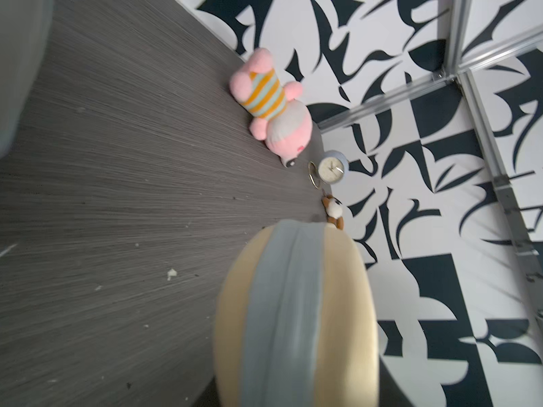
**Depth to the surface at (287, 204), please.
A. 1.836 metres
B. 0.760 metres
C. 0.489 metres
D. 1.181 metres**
C

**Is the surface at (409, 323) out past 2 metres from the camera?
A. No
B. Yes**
A

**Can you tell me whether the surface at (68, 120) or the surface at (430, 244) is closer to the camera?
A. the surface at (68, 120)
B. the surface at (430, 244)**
A

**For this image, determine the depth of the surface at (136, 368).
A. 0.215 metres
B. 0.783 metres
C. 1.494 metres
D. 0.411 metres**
A

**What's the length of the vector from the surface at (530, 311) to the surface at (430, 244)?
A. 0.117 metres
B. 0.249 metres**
B

